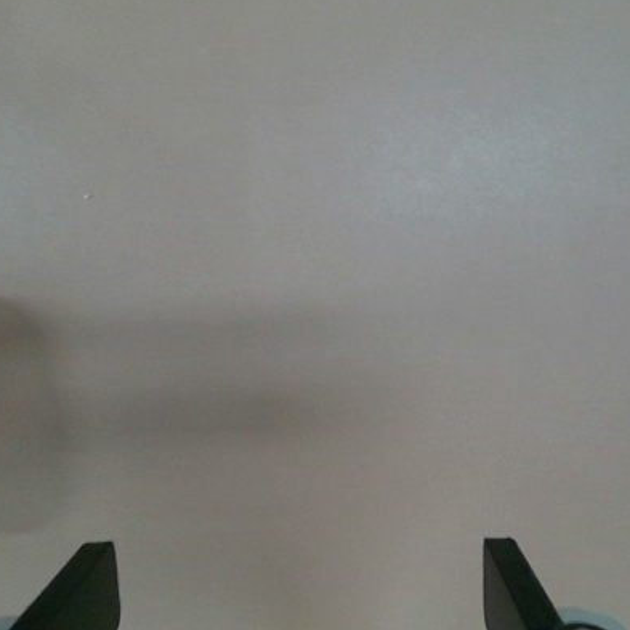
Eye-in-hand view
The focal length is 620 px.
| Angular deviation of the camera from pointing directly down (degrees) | 10° |
